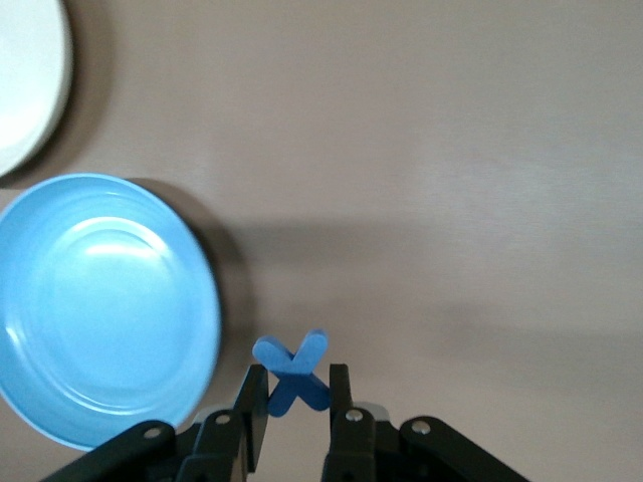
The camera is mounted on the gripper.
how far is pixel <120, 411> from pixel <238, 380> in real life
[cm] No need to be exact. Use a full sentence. The distance from pixel <238, 380> to pixel <120, 411> is 10 centimetres.
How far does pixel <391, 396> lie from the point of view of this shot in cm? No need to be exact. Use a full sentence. The photo places pixel <391, 396> at a depth of 26 centimetres.
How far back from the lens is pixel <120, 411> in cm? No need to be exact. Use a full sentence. Looking through the camera, pixel <120, 411> is about 29 centimetres away.
